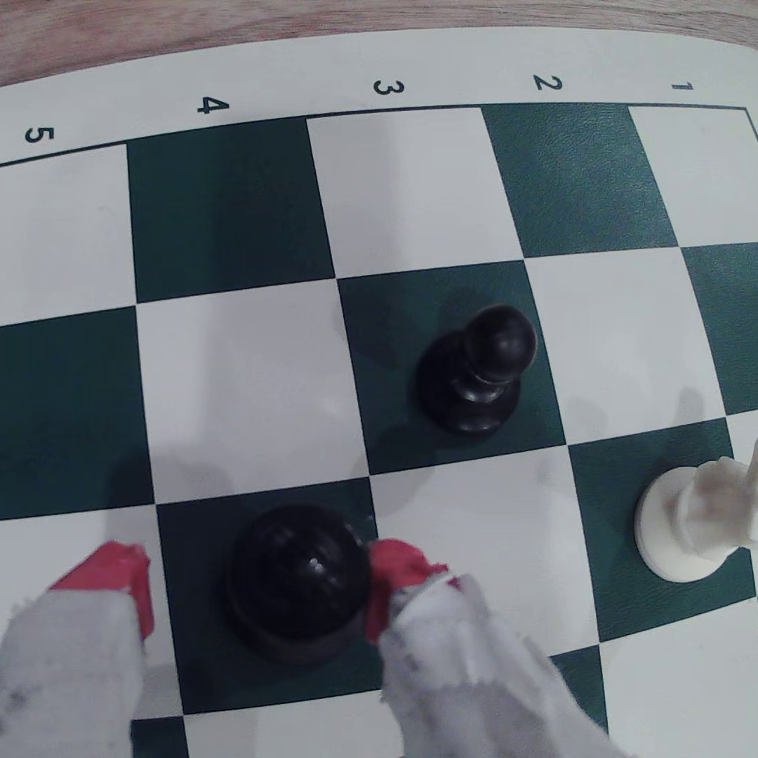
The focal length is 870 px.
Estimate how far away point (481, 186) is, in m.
0.165
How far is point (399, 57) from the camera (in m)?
0.175
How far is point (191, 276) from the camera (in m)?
0.158
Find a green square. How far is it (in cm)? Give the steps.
Position in the image: (226, 201)
Edges: (131, 220), (319, 196)
Apparent size = √((319 − 131)² + (220 − 196)²) = 190 px
Physical size ≈ 3.6 cm
Depth = focal length × physical size / apparent size = 870 × 3.6 / 190 = 16.5 cm
